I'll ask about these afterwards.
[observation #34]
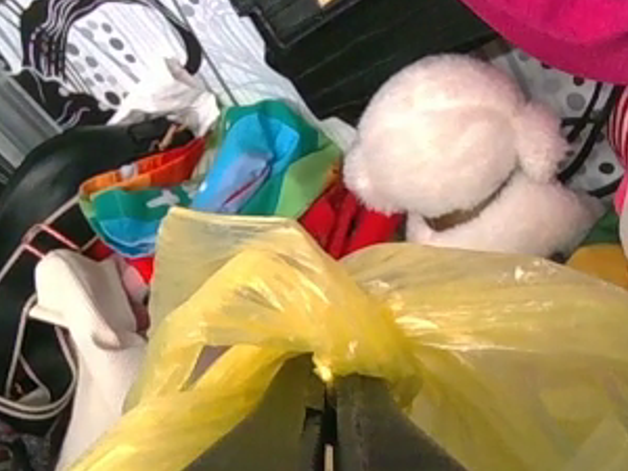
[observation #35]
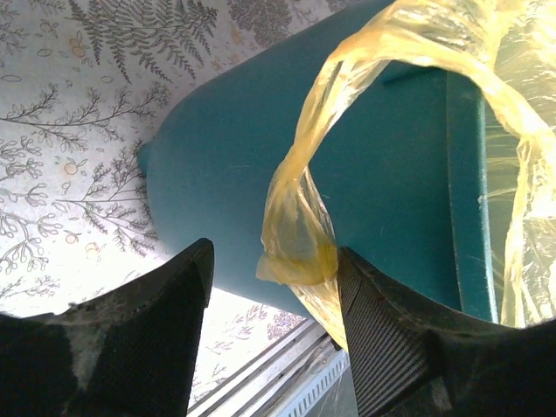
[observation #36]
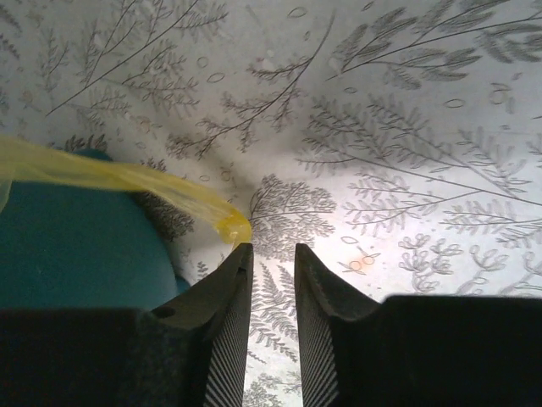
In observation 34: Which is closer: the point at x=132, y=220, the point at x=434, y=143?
point at x=434, y=143
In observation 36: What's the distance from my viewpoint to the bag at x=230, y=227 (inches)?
8.4
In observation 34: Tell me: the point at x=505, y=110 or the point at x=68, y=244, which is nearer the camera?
point at x=505, y=110
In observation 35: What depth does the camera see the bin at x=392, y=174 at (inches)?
4.8
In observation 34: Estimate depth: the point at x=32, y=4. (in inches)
29.0
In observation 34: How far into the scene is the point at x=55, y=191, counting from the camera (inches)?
26.6
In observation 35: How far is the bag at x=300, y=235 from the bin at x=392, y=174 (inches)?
1.7
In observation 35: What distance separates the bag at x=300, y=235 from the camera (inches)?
5.6
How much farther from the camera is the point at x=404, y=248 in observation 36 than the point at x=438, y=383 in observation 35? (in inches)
4.9
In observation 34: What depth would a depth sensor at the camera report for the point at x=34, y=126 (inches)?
33.0
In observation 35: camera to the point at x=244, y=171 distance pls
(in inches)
7.2
